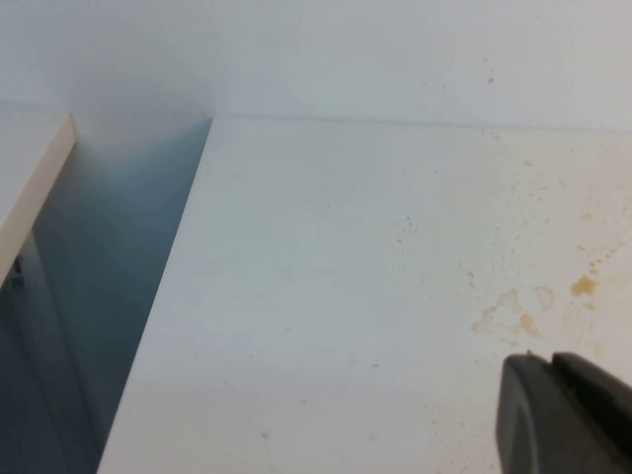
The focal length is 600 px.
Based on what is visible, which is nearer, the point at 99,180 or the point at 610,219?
the point at 610,219

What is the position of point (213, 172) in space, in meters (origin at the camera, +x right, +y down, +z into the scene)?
(-0.086, -0.065, 0.535)

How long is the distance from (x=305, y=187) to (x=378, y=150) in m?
0.10

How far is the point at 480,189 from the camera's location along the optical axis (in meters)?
0.54

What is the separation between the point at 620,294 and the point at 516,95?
0.836 ft

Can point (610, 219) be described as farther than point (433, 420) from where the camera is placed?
Yes

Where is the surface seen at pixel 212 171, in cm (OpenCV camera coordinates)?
(-8.7, -6.6, 53.6)

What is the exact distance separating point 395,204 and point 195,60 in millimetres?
247

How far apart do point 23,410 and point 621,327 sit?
0.72m

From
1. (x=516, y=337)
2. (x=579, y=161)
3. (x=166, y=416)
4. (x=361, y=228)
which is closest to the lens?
(x=166, y=416)

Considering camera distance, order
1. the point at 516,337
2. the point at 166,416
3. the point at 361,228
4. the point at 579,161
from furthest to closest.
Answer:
the point at 579,161 > the point at 361,228 > the point at 516,337 > the point at 166,416

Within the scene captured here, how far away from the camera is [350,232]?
473 millimetres

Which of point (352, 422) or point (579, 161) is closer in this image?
point (352, 422)

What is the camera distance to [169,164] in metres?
0.65

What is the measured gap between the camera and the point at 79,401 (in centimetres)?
83.3

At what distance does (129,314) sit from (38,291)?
4.70 inches

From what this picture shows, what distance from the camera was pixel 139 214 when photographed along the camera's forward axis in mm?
688

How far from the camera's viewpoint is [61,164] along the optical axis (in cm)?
59.1

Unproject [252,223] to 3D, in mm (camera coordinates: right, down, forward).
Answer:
(-46, -17, 476)

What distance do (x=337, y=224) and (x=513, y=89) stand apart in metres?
0.26

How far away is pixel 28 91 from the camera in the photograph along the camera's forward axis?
1.974ft

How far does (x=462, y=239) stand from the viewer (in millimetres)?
474

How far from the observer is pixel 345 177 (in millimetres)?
539
